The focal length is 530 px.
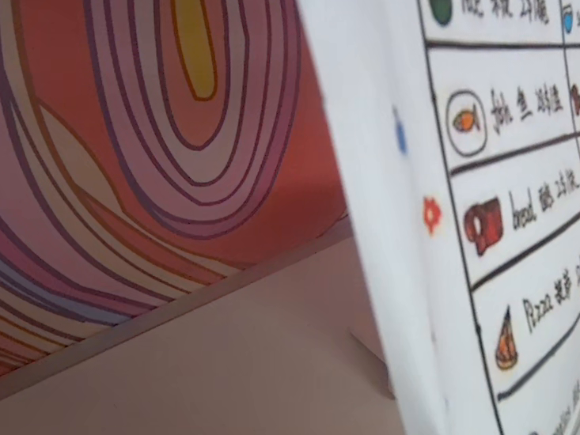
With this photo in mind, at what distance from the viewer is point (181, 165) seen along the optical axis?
0.55m

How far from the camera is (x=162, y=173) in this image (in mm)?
538

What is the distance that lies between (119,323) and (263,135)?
0.22 m

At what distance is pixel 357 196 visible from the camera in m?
0.07

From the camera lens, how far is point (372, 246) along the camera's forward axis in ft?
0.23

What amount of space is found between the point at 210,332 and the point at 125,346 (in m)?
0.07

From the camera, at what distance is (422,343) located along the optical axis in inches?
2.90

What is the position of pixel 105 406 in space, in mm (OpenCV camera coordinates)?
(-140, 145, 479)

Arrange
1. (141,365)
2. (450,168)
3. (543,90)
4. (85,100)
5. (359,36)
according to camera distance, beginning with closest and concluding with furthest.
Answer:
(359,36) → (450,168) → (543,90) → (85,100) → (141,365)

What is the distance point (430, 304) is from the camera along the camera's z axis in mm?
83

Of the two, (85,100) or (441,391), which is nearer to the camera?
(441,391)

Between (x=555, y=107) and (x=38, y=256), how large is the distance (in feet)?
1.50

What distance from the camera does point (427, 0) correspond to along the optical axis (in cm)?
8.8

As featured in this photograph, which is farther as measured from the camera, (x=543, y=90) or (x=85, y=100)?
(x=85, y=100)

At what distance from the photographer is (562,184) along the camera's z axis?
130 mm

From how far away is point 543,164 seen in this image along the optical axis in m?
0.12

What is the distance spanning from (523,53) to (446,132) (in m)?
0.04

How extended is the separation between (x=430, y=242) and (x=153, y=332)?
48.7 centimetres

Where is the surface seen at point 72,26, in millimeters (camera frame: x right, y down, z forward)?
(-137, -119, 446)

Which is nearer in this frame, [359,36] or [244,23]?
[359,36]

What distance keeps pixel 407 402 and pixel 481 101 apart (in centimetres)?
5.7

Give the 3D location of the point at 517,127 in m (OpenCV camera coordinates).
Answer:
(0.050, -0.019, 0.113)

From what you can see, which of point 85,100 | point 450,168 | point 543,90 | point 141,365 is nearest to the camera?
point 450,168
